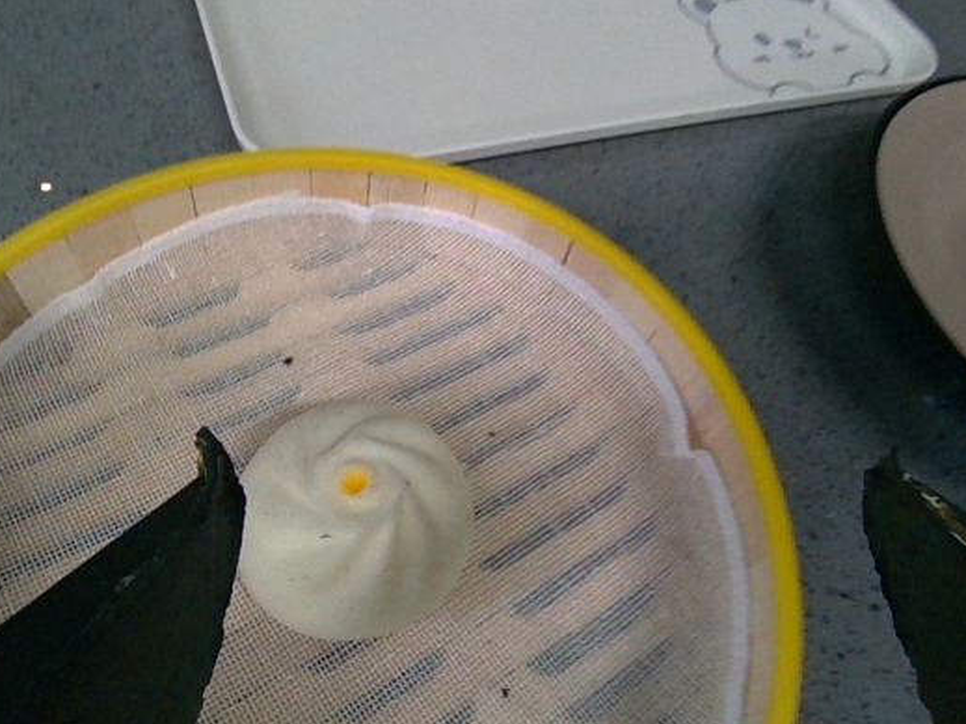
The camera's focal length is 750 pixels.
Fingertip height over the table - 12.2cm
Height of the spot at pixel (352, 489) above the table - 5.5cm
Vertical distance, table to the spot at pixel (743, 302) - 0.0cm
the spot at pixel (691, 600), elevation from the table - 2.9cm
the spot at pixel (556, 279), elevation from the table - 4.0cm
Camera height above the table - 21.5cm
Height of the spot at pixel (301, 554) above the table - 4.7cm
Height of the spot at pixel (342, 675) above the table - 2.1cm
